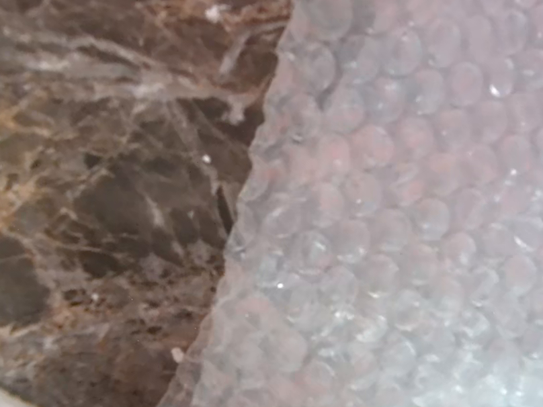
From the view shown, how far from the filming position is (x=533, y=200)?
0.118 metres

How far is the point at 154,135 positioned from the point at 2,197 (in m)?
0.034

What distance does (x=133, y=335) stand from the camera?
9.5 cm

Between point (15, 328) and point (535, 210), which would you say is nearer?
point (15, 328)

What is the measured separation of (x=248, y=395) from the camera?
96 mm

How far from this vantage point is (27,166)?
0.088 metres

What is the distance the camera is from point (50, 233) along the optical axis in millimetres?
89

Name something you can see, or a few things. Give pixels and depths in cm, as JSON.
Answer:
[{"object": "flat translucent bubble-wrap sheet", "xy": [487, 196], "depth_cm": 11.4}]

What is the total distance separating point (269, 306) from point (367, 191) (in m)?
0.032

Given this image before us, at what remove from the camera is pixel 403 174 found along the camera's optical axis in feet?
0.349

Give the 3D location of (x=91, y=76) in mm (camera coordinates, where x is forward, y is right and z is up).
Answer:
(94, -38, 25)

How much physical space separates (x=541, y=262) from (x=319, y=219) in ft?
0.196

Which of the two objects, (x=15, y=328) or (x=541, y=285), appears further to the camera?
(x=541, y=285)

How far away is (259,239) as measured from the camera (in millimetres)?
99

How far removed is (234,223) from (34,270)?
4.4 centimetres

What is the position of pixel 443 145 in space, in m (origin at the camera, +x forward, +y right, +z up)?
(0.109, 0.038, 0.011)

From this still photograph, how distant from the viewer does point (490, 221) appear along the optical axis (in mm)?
114

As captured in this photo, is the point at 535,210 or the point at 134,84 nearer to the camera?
the point at 134,84
